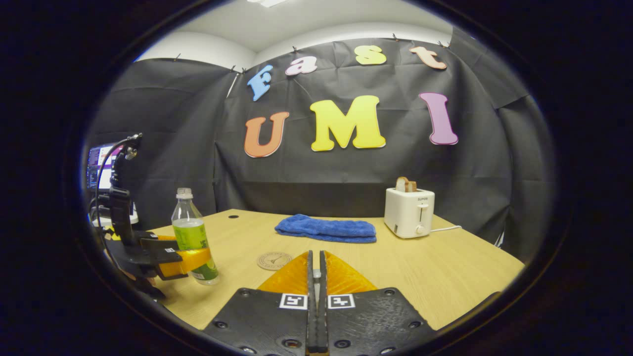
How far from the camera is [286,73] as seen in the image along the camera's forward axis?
848 mm

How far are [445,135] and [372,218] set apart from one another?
544 millimetres

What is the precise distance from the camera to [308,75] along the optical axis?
0.782 meters

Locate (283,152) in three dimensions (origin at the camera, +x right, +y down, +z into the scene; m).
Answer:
(-0.182, -0.171, 0.794)

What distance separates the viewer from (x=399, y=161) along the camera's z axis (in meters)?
0.601

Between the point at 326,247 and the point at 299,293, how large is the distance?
0.377 metres

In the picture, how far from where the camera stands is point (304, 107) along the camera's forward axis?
0.774 meters

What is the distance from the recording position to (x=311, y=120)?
2.468 feet

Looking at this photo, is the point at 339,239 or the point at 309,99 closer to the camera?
the point at 339,239

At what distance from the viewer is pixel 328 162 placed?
71.0 centimetres

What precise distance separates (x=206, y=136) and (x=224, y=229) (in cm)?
83.9

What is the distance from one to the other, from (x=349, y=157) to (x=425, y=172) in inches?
13.62

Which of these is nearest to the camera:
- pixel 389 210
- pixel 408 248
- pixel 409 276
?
pixel 409 276

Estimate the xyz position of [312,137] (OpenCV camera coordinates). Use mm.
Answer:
(-26, -246, 744)

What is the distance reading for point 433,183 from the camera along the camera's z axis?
552 mm

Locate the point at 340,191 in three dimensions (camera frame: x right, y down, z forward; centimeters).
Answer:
(10.1, 5.0, 68.7)

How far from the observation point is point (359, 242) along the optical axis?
431 mm

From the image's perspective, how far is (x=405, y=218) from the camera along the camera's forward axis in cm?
41.2

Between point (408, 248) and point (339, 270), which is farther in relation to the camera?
point (408, 248)

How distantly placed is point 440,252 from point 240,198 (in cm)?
101.3

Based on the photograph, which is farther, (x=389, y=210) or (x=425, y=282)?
(x=389, y=210)

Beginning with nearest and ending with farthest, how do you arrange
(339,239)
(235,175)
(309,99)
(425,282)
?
1. (425,282)
2. (339,239)
3. (309,99)
4. (235,175)

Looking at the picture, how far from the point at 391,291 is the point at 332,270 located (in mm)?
51
